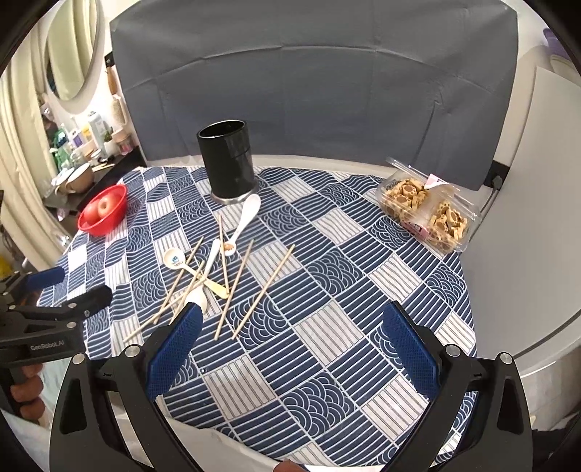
the spot at 141,187 depth (from camera) (inches)	21.4
the spot at 253,225 distance from the spot at 226,246 (inches)	2.8
measured depth of the spot at 253,225 (inches)	16.8
nearer item, the spot at 353,390 vs the spot at 294,158	spot at 353,390
the spot at 271,319 → the spot at 223,361 length (inches)	3.6
